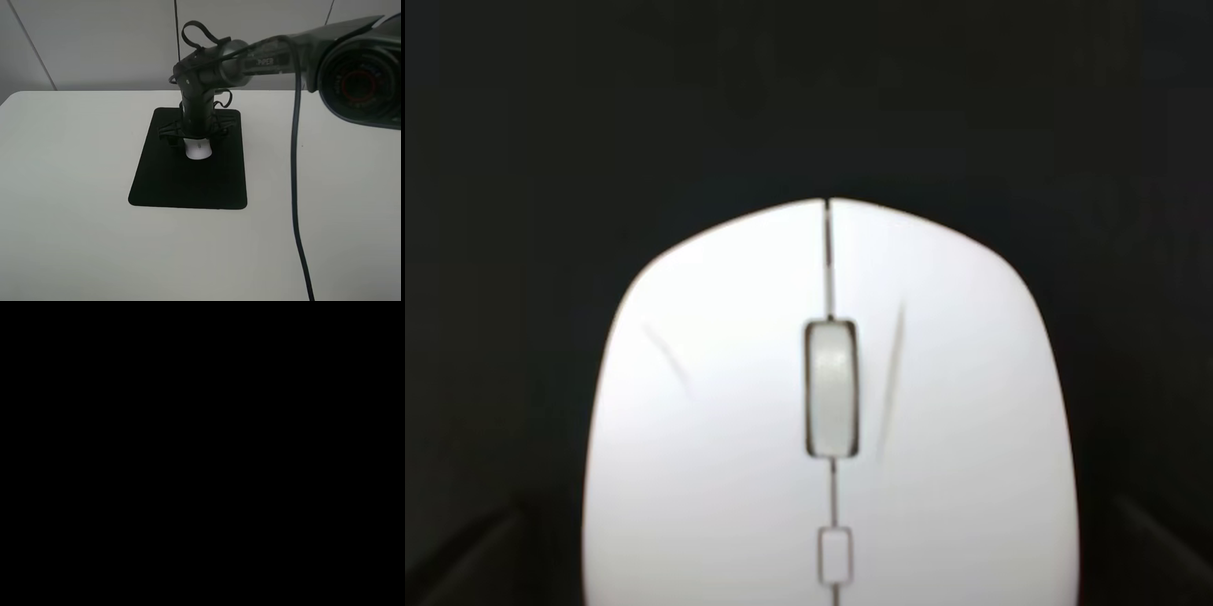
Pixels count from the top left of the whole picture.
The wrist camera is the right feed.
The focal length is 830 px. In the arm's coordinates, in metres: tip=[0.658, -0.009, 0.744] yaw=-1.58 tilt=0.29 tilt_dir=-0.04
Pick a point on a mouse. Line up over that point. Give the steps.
Mouse: at (832, 454)
Going straight down, the gripper lands at: (810, 538)
Offset right in the picture ≈ 0.002 m
Offset up in the picture ≈ 0.017 m
Picture right, in the arm's axes = (cos(yaw), sin(yaw)) = (cos(-1.58), sin(-1.58)) = (-0.009, -1.000)
Picture up, in the arm's axes = (-sin(yaw), cos(yaw)) = (1.000, -0.009)
Move = offset right × picture right + offset up × picture up = 0.002 × (-0.009, -1.000) + 0.017 × (1.000, -0.009) = (0.017, -0.002) m
New position = tip + move = (0.658, -0.009) + (0.017, -0.002) = (0.675, -0.011) m
Distance to move = √(0.017² + (-0.002)²) = 0.017 m
Already lined up (within 0.02 m)? 0.017 < 0.02, so yes
